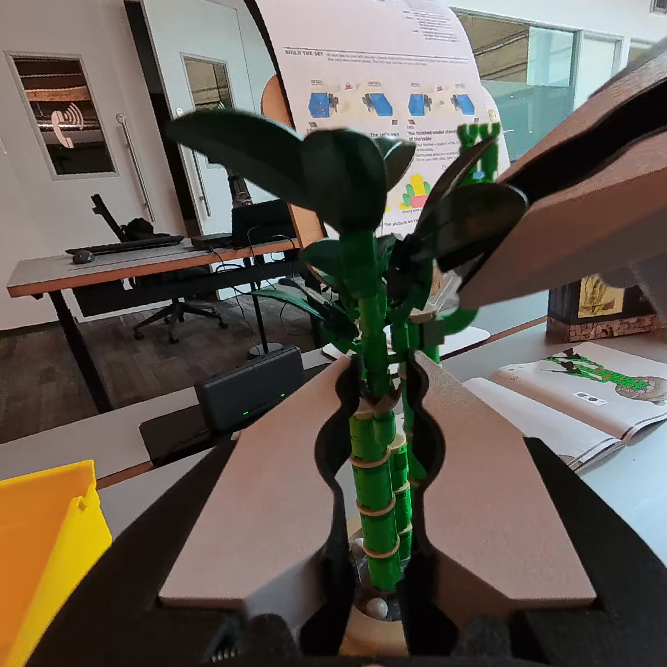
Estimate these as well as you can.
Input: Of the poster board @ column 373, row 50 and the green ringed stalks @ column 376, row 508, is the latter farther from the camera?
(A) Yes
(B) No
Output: B
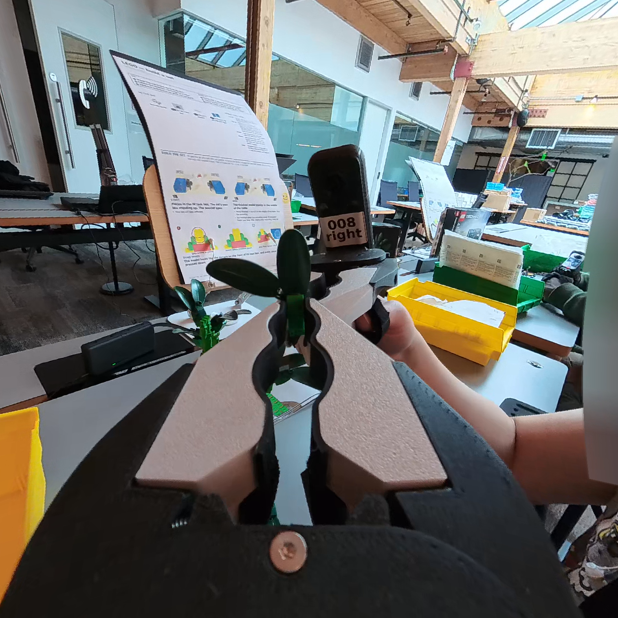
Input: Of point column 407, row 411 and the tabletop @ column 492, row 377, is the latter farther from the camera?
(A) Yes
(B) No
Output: A
